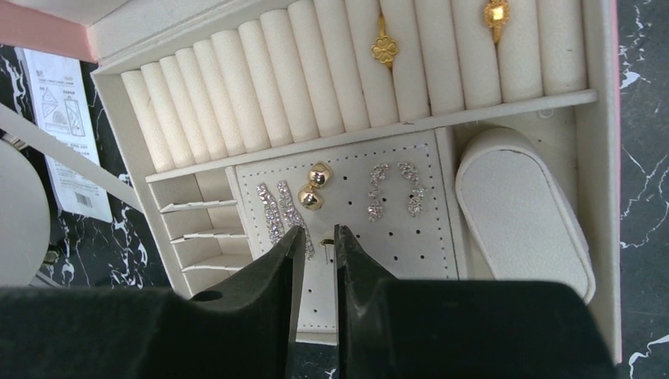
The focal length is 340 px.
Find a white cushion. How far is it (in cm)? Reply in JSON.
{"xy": [521, 205], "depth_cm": 12.2}
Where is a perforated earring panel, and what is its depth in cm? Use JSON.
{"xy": [410, 238], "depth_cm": 15.2}
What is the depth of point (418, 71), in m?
0.136
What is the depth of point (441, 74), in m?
0.133
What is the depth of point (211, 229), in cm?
23.9
